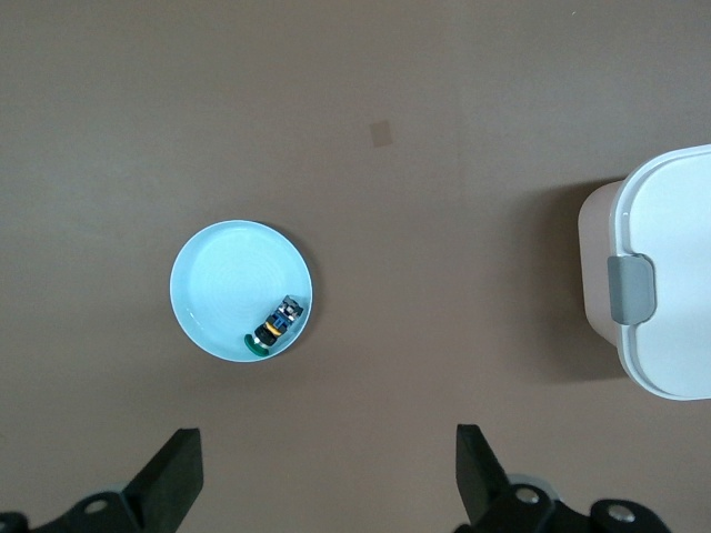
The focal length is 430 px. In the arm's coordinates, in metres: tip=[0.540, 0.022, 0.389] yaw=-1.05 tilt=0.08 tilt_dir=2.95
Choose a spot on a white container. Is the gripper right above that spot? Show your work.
White container: at (642, 224)
Where the gripper would land: (367, 273)
Offset right in the picture ≈ 0.254 m
Offset up in the picture ≈ 0.064 m
Picture right, in the arm's axes = (cos(yaw), sin(yaw)) = (cos(-1.05), sin(-1.05)) = (0.498, -0.867)
Picture up, in the arm's axes = (-sin(yaw), cos(yaw)) = (0.867, 0.498)
Move = offset right * picture right + offset up * picture up = 0.254 * (0.498, -0.867) + 0.064 * (0.867, 0.498) = (0.182, -0.188) m
Target = tip + move = (0.540, 0.022) + (0.182, -0.188) = (0.722, -0.166) m
Distance to move = sqrt(0.182^2 + (-0.188)^2) = 0.262 m
Lined up (within 0.02 m)? 0.262 >= 0.02, so no
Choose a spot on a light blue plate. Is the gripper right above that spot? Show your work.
Light blue plate: at (236, 271)
Where the gripper would land: (367, 273)
Offset right in the picture ≈ -0.171 m
Offset up in the picture ≈ 0.005 m
Picture right, in the arm's axes = (cos(yaw), sin(yaw)) = (cos(-1.05), sin(-1.05)) = (0.498, -0.867)
Picture up, in the arm's axes = (-sin(yaw), cos(yaw)) = (0.867, 0.498)
Move = offset right * picture right + offset up * picture up = -0.171 * (0.498, -0.867) + 0.005 * (0.867, 0.498) = (-0.081, 0.151) m
Target = tip + move = (0.540, 0.022) + (-0.081, 0.151) = (0.459, 0.173) m
Distance to move = sqrt((-0.081)^2 + 0.151^2) = 0.171 m
Lined up (within 0.02 m)? 0.171 >= 0.02, so no
